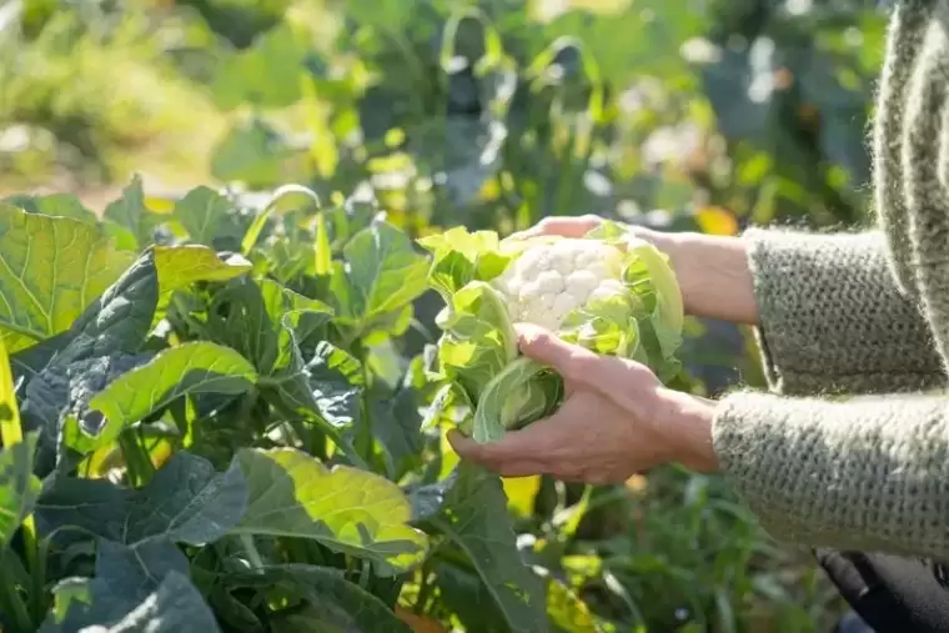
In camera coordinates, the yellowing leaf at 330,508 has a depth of 1.38 m.
